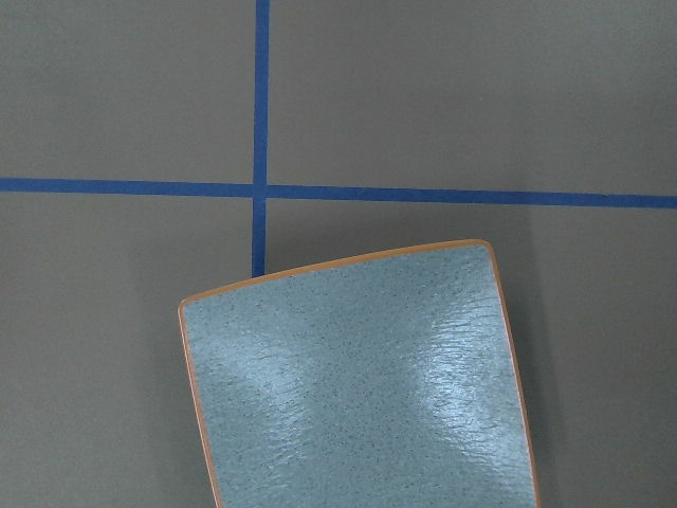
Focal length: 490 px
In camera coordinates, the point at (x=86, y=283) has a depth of 37.1 centimetres.
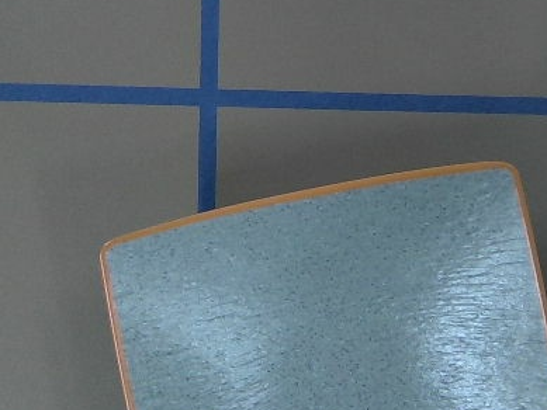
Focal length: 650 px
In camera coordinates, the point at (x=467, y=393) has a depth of 32.0 centimetres.
